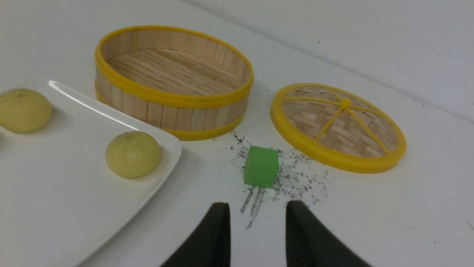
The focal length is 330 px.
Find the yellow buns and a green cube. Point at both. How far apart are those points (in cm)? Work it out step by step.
Yellow buns: pixel (23, 109), depth: about 36.7 cm
Green cube: pixel (261, 165), depth: about 38.7 cm
Offset in the image plane: about 26.8 cm
Depth offset = 38.7 - 36.7 = 2.0 cm
Distance = sqrt(offset in the image plane^2 + depth offset^2) = sqrt(26.8^2 + 2.0^2) = 26.9 cm
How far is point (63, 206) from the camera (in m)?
0.320
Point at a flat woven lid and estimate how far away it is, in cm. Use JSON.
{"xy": [337, 126], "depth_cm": 49.9}
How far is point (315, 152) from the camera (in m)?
0.465
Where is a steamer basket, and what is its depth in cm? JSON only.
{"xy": [174, 79], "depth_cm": 50.7}
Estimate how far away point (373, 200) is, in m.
0.431
